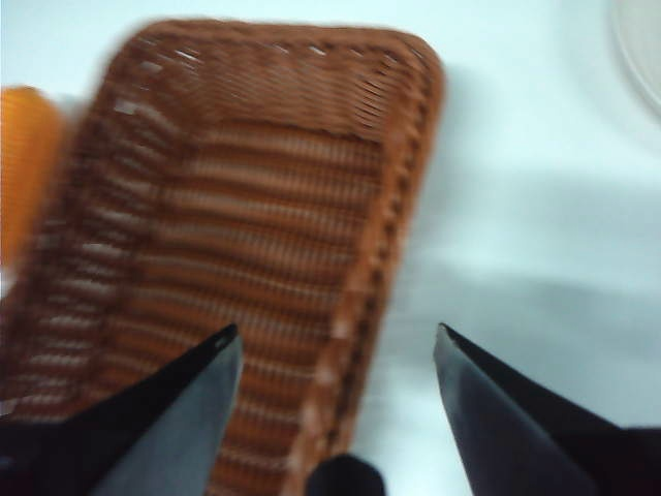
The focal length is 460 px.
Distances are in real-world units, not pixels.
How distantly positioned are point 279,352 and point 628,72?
0.243 metres

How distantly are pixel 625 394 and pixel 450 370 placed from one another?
158mm

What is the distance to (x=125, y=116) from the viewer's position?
0.909ft

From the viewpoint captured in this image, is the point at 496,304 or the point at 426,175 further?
the point at 426,175

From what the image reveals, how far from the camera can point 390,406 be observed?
0.086 metres

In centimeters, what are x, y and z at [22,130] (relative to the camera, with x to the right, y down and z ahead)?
(-20.4, -7.5, 30.0)

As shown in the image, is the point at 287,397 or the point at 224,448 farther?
the point at 287,397

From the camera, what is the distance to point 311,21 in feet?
1.041

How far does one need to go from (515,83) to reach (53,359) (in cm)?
29.3

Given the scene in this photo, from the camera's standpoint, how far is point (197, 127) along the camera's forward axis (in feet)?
1.001

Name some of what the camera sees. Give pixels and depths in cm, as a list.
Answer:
- basket [249,238]: 27.8 cm

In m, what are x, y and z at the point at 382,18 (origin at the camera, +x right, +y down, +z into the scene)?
(0.028, -0.148, 0.303)

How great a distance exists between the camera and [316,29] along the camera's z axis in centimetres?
22.7

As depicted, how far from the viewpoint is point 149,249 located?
28.4cm

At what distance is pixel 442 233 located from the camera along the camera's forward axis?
255 millimetres

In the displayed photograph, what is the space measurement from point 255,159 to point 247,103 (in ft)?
0.110

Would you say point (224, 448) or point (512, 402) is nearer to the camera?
point (224, 448)

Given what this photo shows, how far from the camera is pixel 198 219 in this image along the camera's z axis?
0.941 ft
